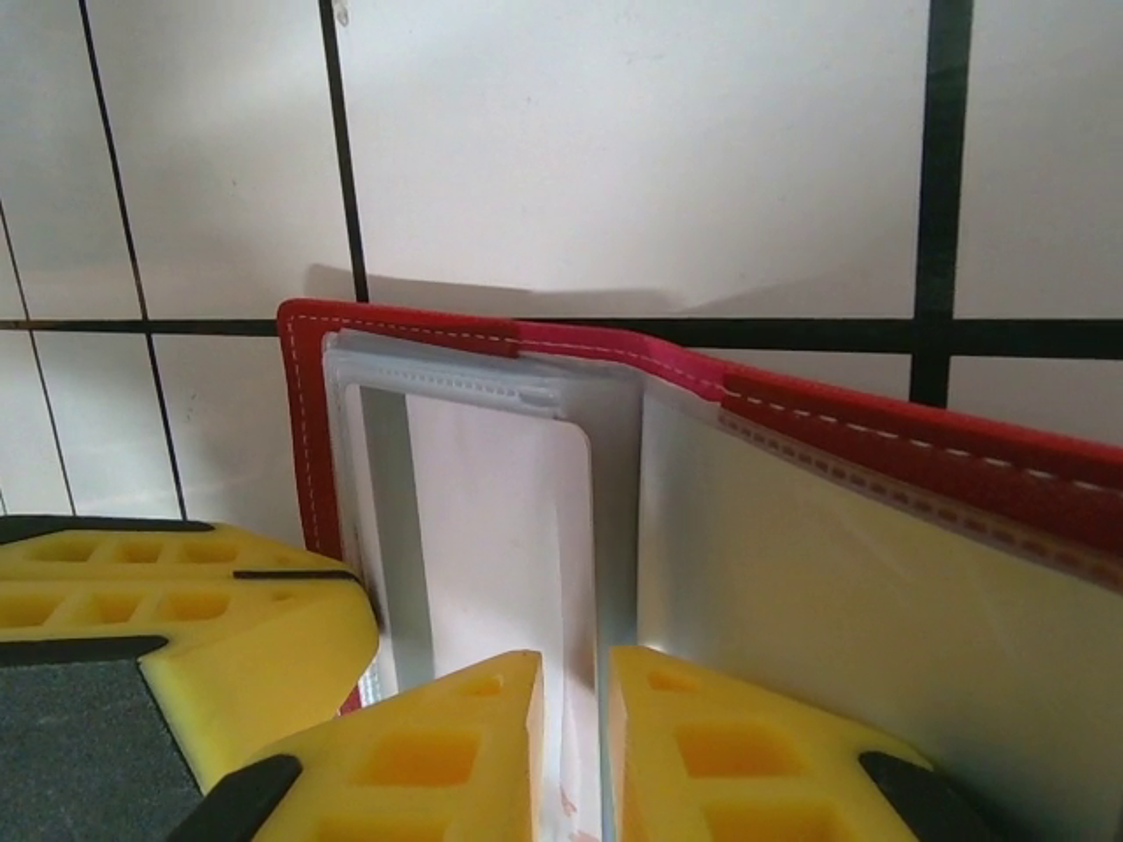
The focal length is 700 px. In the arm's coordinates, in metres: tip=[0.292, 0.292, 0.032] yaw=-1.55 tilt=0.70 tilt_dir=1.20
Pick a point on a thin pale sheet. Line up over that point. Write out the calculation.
Thin pale sheet: pixel (527, 562)
Going straight down, the gripper lands at: (661, 619)
Error right in the image ≈ -0.025 m
Error up in the image ≈ 0.005 m
Image right, in the arm's axes = (cos(yaw), sin(yaw)) = (cos(-1.55), sin(-1.55)) = (0.021, -1.000)
Image up, in the arm's axes = (-sin(yaw), cos(yaw)) = (1.000, 0.021)
Move = error right * image right + error up * image up = -0.025 * (0.021, -1.000) + 0.005 * (1.000, 0.021) = (0.004, 0.025) m
Goal = tip + move = (0.292, 0.292) + (0.004, 0.025) = (0.296, 0.317) m
Length of the move = sqrt(0.004^2 + 0.025^2) = 0.025 m
Already lined up (within 0.02 m)? 0.025 >= 0.02, so no
